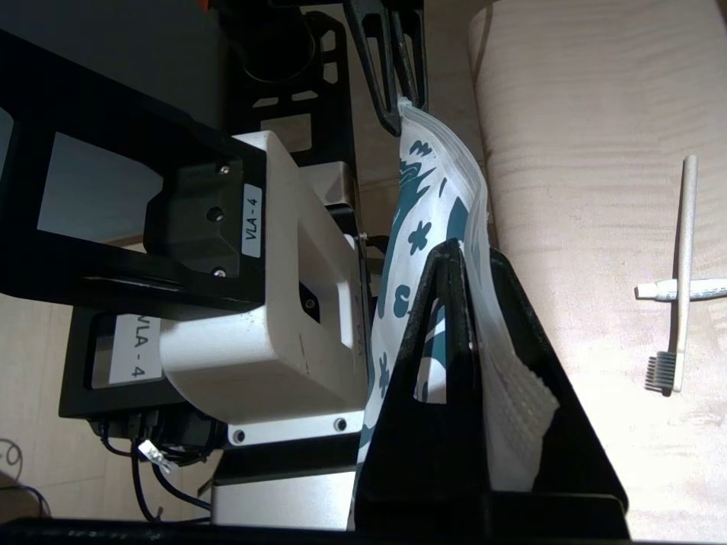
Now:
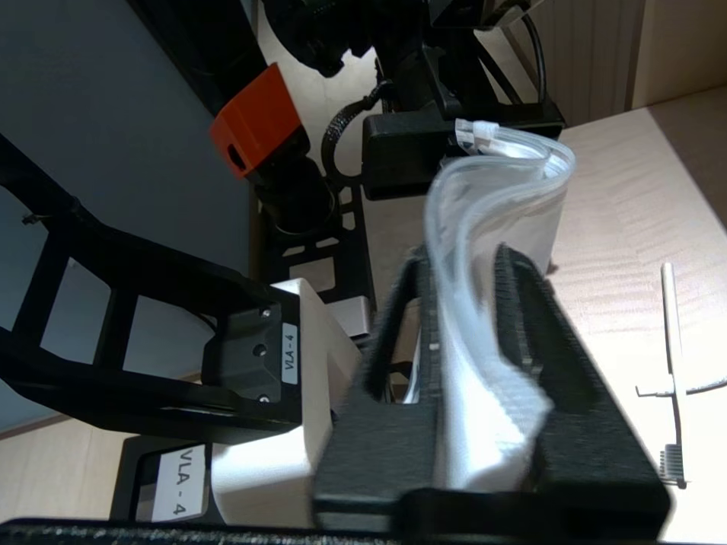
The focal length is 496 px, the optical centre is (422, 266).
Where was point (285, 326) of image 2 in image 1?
[247, 188]
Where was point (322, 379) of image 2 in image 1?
[291, 253]
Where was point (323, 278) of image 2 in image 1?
[299, 138]
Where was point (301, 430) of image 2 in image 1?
[263, 311]
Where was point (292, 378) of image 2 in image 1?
[254, 250]
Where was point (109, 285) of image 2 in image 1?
[9, 114]
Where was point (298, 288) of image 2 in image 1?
[265, 143]
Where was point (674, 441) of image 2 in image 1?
[667, 348]
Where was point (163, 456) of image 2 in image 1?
[119, 316]
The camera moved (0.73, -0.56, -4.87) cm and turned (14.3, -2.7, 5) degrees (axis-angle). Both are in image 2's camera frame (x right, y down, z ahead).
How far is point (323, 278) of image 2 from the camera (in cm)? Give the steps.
Match in image 1: (299, 138)
Lens distortion: small
Without the rotation = (299, 138) rotated by (-14.3, 2.7, -5) degrees = (322, 275)
Disparity in y = 275 − 278 = -3 px, too small to triangulate
Estimated depth ≈ 63.5 cm
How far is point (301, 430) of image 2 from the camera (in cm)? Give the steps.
Match in image 1: (263, 311)
Lens distortion: small
Without the rotation = (263, 311) rotated by (-14.3, 2.7, -5) degrees = (290, 453)
Disparity in y = 453 − 430 = 23 px
Pixels from centre = 453 − 266 = 187 px
Depth = (focal length × move down − pixels from centre × move ahead) / disparity = (496 × (-0.56) − 187 × (-4.87)) / 23 = (-277.76 − (-910.69)) / 23 = 632.93 / 23 = 27.5 cm
